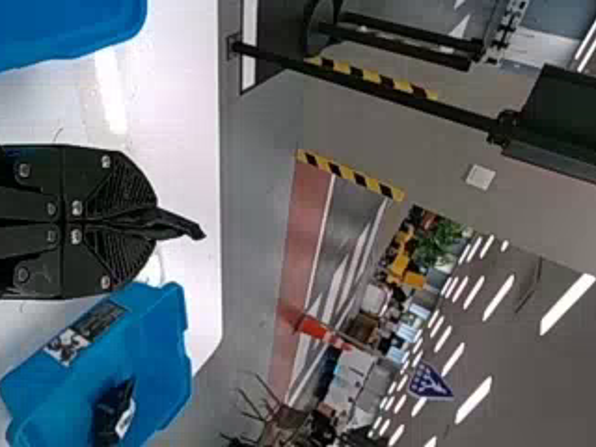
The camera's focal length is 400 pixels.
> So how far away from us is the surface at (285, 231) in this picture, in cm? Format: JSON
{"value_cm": 340.9}
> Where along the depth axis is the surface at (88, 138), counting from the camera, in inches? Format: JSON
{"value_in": 15.3}
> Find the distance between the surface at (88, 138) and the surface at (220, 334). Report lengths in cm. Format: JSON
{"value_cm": 62.5}
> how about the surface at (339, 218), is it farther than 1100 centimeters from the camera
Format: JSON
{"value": false}
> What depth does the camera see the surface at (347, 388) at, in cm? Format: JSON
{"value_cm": 906.1}
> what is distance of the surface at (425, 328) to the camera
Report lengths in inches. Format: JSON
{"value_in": 397.6}
